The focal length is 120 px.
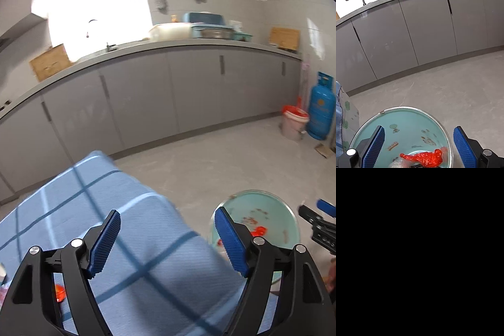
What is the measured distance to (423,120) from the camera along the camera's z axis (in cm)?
25.2

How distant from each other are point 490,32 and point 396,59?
40.53 inches

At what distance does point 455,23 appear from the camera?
101.1 cm

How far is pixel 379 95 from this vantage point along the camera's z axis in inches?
43.05

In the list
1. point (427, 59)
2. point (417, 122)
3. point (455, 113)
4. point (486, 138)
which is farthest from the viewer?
point (427, 59)

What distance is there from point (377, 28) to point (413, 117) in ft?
3.009

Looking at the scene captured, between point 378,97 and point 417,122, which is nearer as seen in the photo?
point 417,122

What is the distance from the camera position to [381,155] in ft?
0.966

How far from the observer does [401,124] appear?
29.2cm

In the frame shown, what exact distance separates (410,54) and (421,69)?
0.196m

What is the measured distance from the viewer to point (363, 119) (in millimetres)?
885

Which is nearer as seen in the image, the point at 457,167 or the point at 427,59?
the point at 457,167

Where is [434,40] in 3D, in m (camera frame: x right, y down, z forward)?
(0.133, -0.396, 1.077)

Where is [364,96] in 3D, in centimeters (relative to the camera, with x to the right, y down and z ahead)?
(-55.1, 11.4, 115.0)

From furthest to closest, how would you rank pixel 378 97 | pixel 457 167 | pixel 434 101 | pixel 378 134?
1. pixel 378 97
2. pixel 434 101
3. pixel 457 167
4. pixel 378 134

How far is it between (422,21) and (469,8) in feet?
1.579

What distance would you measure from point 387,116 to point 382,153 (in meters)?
0.128

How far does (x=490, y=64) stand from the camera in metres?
1.056

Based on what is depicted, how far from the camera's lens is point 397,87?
1118 mm

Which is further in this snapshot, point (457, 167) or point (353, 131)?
point (353, 131)

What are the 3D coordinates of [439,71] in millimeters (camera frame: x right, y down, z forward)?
(180, -117, 1149)

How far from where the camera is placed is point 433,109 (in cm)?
79.7

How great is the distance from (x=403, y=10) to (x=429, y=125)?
0.954 meters
